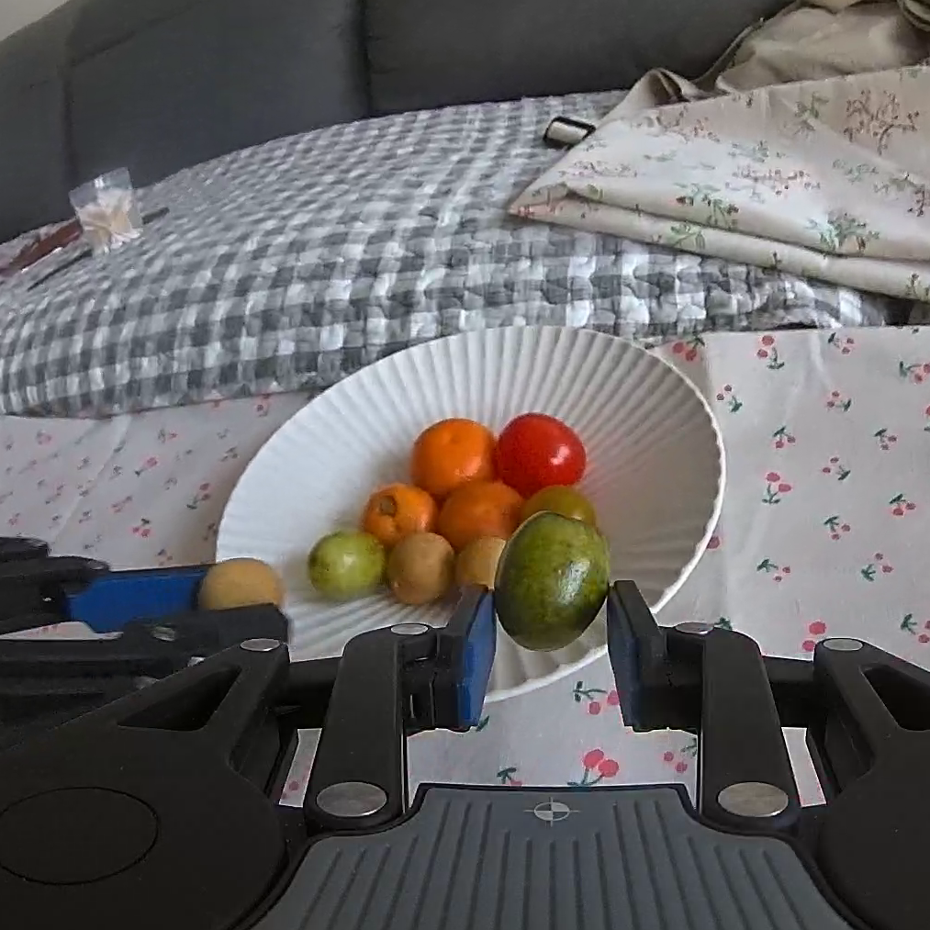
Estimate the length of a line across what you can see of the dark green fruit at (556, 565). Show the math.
True size ≈ 2.8 cm
Endpoints: (529, 648), (572, 519)
Size in the image = √((572 - 529)² + (648 - 519)²) = 136 px
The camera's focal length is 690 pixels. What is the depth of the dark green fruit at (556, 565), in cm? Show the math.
Distance from the camera = focal length × true size / size in the image = 690 × 2.8 / 136 = 14.2 cm
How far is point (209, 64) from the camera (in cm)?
82.0
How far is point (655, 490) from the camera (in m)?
0.27
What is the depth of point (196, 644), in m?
0.16
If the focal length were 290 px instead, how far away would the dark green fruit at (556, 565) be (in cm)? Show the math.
Distance from the camera = focal length × true size / size in the image = 290 × 2.8 / 136 = 6.0 cm
